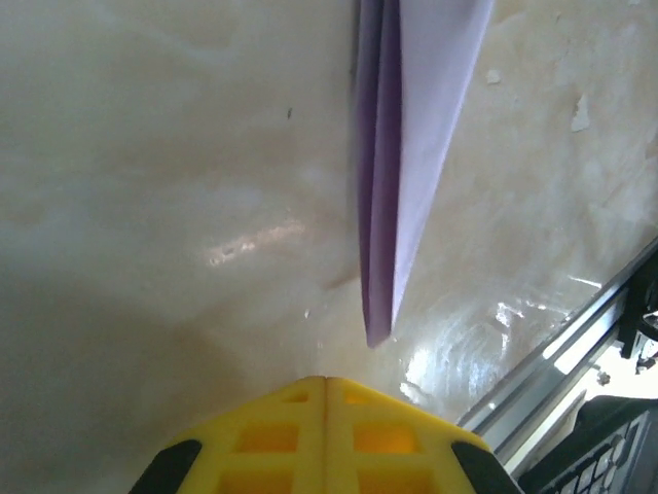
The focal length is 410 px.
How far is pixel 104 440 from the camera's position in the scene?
0.226 ft

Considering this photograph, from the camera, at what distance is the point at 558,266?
175 mm

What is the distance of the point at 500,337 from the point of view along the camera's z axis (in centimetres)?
15.8

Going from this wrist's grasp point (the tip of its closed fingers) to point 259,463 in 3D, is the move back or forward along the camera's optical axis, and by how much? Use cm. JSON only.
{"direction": "back", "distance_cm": 3.4}

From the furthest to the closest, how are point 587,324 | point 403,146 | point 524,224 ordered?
point 587,324 > point 524,224 > point 403,146

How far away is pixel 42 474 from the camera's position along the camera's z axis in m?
0.064

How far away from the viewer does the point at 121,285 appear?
0.209 feet

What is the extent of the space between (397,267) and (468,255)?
4.5 centimetres

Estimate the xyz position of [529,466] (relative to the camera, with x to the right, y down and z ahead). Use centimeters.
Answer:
(11.5, 12.0, 22.2)

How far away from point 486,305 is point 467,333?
1.3 centimetres

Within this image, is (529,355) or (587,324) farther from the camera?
(587,324)

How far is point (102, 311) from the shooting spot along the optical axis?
0.206 feet

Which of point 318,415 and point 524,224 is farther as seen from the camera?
point 524,224

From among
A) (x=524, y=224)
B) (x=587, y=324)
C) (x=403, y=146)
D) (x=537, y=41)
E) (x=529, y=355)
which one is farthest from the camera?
(x=587, y=324)

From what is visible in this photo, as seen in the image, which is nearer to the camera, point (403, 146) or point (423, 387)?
point (403, 146)

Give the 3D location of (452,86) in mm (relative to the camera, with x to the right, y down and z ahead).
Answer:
(28, -35, 87)

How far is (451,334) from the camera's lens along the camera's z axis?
133mm

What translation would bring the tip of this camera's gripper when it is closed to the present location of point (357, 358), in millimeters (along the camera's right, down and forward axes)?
(8, -6, 12)

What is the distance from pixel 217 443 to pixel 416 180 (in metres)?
0.064

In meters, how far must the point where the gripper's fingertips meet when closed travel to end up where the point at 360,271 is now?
0.031

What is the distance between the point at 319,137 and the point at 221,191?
0.023m

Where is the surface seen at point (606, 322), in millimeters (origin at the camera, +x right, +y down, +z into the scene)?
(178, 45, 251)

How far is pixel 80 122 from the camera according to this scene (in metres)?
0.054

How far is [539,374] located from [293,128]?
185 mm

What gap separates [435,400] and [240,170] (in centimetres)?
10.9

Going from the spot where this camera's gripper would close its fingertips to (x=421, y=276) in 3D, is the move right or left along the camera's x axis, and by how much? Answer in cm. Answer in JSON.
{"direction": "right", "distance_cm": 2.7}

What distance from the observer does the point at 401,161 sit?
8.4 cm
